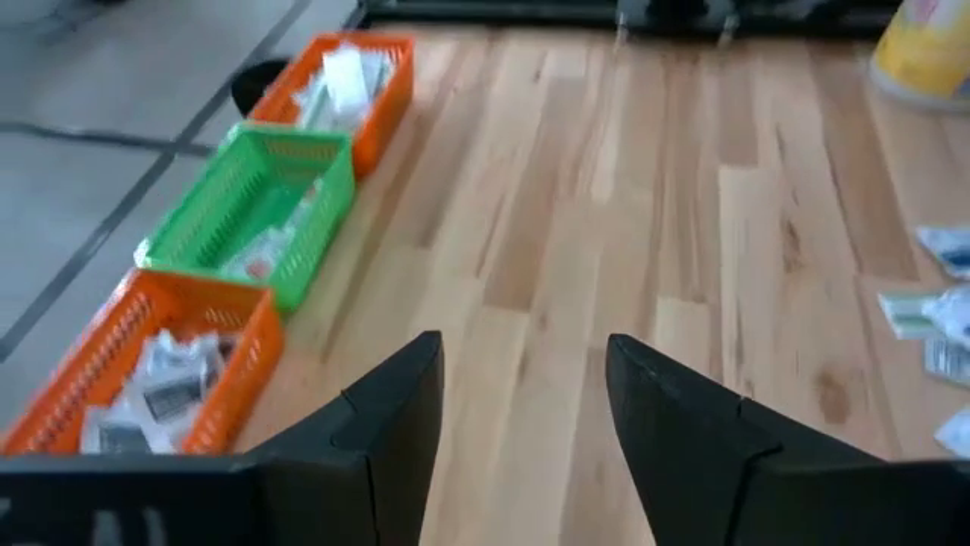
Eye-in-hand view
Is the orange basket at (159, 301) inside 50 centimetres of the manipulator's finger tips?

yes

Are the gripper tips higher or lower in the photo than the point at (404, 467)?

higher

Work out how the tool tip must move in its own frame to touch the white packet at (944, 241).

right: 32.0 centimetres, down: 4.1 centimetres, forward: 24.4 centimetres

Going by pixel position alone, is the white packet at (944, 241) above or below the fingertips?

above

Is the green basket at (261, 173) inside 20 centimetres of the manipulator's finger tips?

no

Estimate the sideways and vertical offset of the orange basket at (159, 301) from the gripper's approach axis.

left: 25.0 centimetres, down: 8.2 centimetres

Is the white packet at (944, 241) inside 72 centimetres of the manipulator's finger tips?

yes

